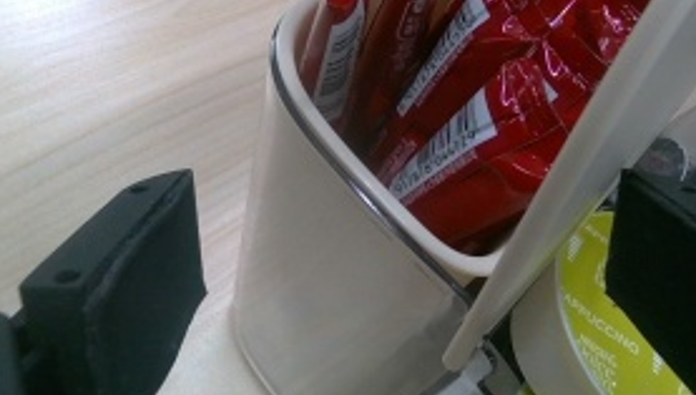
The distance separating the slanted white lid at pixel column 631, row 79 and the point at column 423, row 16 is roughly 81 millimeters.
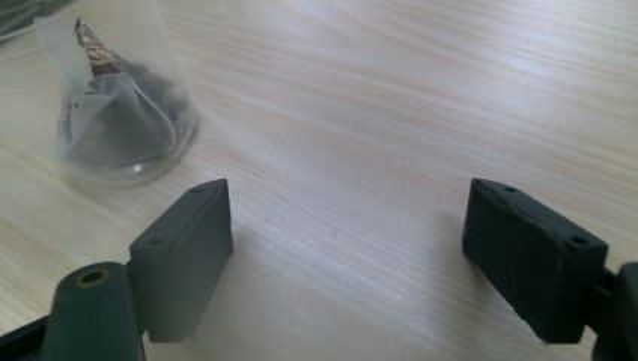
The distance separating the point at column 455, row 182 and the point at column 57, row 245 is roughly 151 millimeters.
